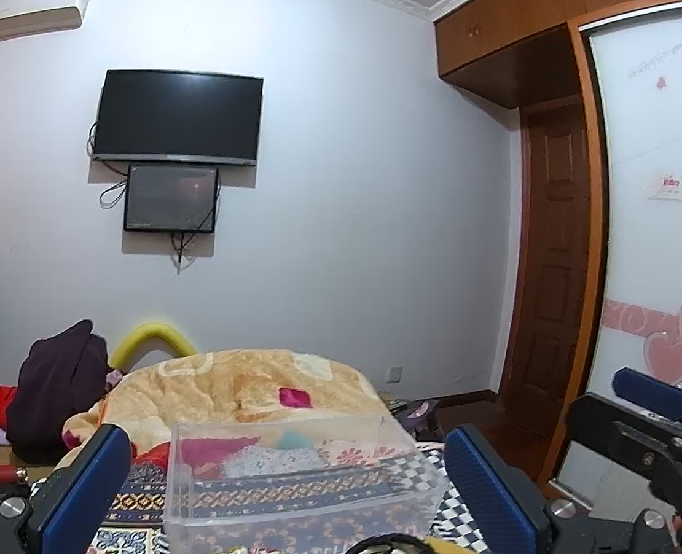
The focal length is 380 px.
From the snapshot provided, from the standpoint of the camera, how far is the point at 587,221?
1.838m

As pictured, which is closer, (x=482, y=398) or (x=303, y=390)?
(x=303, y=390)

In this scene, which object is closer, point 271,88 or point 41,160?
point 41,160

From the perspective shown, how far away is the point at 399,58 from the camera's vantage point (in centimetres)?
195.1

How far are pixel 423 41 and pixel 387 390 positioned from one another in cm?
215.6

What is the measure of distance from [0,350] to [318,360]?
4.911 feet

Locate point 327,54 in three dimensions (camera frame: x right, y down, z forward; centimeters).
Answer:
(-3.3, -119.0, 176.6)

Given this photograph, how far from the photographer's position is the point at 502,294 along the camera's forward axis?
95.60 inches

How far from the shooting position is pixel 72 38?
121.0 cm

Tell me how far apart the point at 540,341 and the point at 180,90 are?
240.0 centimetres

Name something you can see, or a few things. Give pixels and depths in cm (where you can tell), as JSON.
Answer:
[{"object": "wardrobe", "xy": [675, 231]}, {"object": "dark garment", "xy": [61, 390], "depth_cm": 68.8}, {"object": "yellow blanket", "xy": [239, 384], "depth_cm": 88.7}, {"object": "clear plastic box", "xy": [300, 486]}]

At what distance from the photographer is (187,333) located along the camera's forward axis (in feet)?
5.242

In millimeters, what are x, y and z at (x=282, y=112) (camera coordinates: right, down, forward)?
(-259, -805, 1697)

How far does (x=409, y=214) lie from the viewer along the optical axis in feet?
6.686

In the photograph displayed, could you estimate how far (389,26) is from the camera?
1911 mm

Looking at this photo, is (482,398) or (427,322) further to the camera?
(482,398)

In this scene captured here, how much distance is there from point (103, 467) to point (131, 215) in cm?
156.4

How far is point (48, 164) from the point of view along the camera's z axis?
1.254 metres
